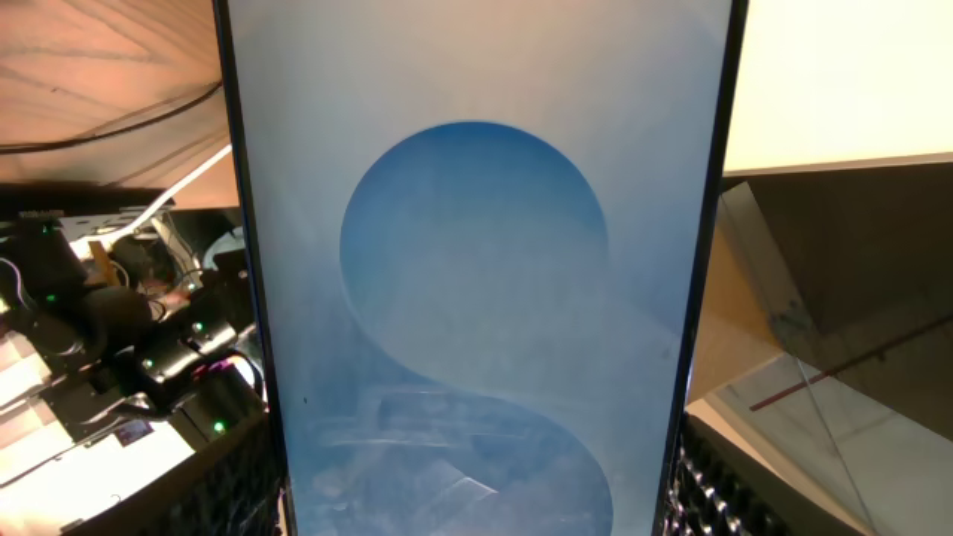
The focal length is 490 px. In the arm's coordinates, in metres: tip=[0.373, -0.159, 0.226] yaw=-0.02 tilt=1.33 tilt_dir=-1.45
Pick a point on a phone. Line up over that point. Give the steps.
Phone: at (478, 139)
Spot straight below the gripper: (475, 439)
Offset right in the image ≈ 0.029 m
Offset up in the image ≈ 0.010 m
Image right, in the arm's axes = (cos(yaw), sin(yaw)) = (cos(-0.02), sin(-0.02)) = (1.000, -0.020)
Image up, in the arm's axes = (-sin(yaw), cos(yaw)) = (0.020, 1.000)
Move = offset right × image right + offset up × image up = 0.029 × (1.000, -0.020) + 0.010 × (0.020, 1.000) = (0.029, 0.009) m
Target = tip + move = (0.373, -0.159) + (0.029, 0.009) = (0.402, -0.150) m
Length of the move = √(0.029² + 0.009²) = 0.030 m
Lined up already (within 0.02 m)? 0.030 ≥ 0.02, so no
